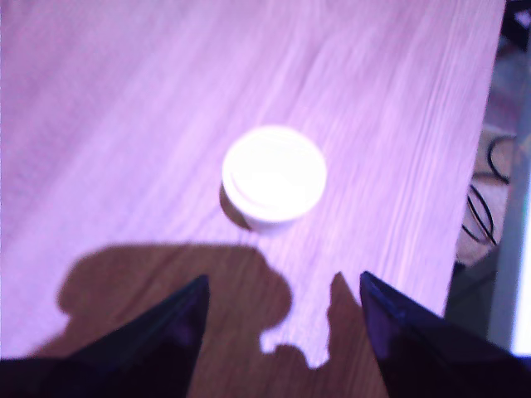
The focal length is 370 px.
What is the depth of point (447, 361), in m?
0.074
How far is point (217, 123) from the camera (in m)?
0.188
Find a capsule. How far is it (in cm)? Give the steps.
Location: (274, 177)
Endpoints: (232, 206), (314, 144)
Span in pixels = sqrt((314 - 232)**2 + (206 - 144)**2) = 103 px
Physical span ~ 3.8 cm
Distance = focal length * physical span / span in pixels = 370 * 3.8 / 103 = 13.7 cm
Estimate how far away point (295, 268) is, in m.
0.159
